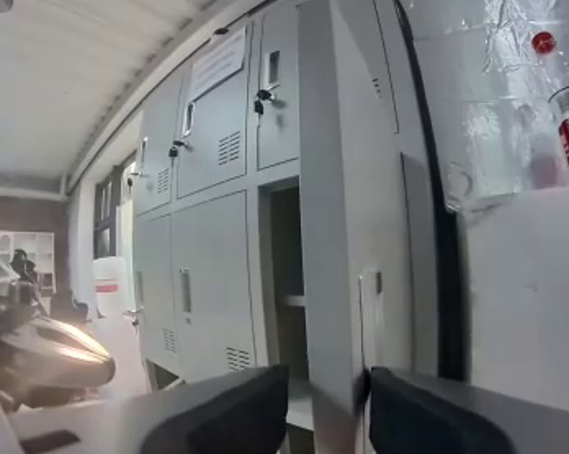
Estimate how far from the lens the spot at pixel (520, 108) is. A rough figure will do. 26cm
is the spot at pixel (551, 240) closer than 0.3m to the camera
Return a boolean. true
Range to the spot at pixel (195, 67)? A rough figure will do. 68cm
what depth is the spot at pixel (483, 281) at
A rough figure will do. 19cm
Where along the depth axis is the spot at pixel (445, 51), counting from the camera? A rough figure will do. 34cm
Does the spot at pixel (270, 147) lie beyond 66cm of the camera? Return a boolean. false
